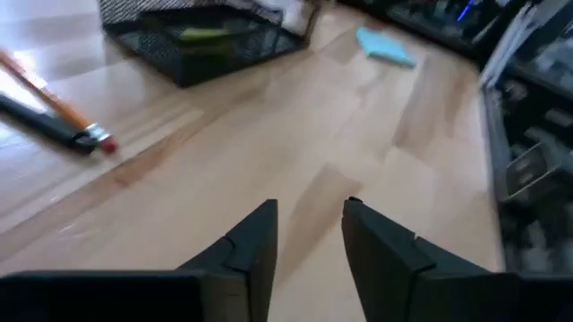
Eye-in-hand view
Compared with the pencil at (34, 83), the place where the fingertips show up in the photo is lower.
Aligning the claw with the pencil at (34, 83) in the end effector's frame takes 175 millimetres left and 41 millimetres up.
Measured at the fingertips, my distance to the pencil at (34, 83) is 204 millimetres.
